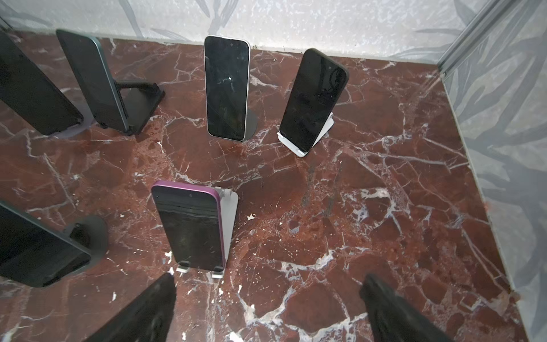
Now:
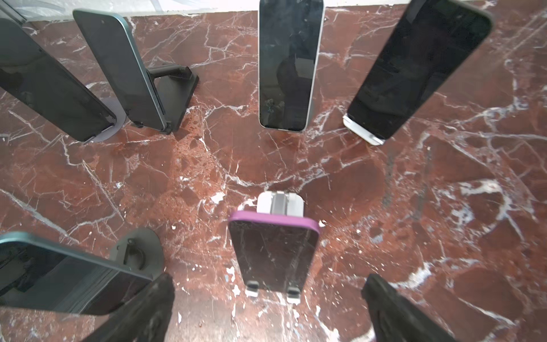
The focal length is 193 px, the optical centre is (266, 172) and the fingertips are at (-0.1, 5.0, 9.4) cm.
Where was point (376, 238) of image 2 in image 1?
[294, 230]
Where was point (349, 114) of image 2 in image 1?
[281, 131]
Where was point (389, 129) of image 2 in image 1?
[308, 144]
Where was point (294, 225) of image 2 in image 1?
[199, 192]
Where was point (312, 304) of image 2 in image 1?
[236, 283]
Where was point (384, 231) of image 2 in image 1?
[300, 224]
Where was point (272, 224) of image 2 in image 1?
[183, 192]
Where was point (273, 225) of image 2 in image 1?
[185, 193]
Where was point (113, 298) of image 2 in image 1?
[52, 270]
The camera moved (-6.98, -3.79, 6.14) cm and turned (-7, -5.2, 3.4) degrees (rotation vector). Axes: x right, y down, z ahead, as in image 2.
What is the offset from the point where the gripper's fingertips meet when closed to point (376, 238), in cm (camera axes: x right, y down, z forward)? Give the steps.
Match in image 1: (294, 230)
Lens distortion: small
Corrected for the turn = (294, 230) rotated by (7, 5.2, -3.4) degrees = (314, 204)
Disparity in x = 314 - 376 = -62 px
Pixels from centre = 314 - 266 = 48 px
Depth = (focal length * move right - pixels from centre * move ahead) / disparity = (193 * (-6.98) - 48 * 6.14) / (-62) = (-1347.14 - 294.72) / (-62) = -1641.86 / (-62) = 26.5 cm
Right of the camera ≈ 15.2 cm
Down from the camera ≈ 8.6 cm
From the fingertips = (right, down, depth) - fingertips = (15.2, 8.6, 26.5) - (-0.1, 5.0, 9.4) = (15.3, 3.6, 17.1) cm
Would closing now pinch that exact spot? no
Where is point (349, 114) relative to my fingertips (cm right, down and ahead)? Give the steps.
Match in image 1: (281, 131)
Lens distortion: small
Corrected for the turn = (281, 131) rotated by (7, 5.2, -3.4) degrees = (296, 104)
Disparity in x = 296 - 349 = -53 px
Pixels from centre = 296 - 266 = 30 px
Depth = (focal length * move right - pixels from centre * move ahead) / disparity = (193 * (-6.98) - 30 * 6.14) / (-53) = (-1347.14 - 184.2) / (-53) = -1531.34 / (-53) = 28.9 cm
Right of the camera ≈ 12.5 cm
Down from the camera ≈ -8.2 cm
From the fingertips = (right, down, depth) - fingertips = (12.5, -8.2, 28.9) - (-0.1, 5.0, 9.4) = (12.6, -13.2, 19.5) cm
Would closing now pinch that exact spot? no
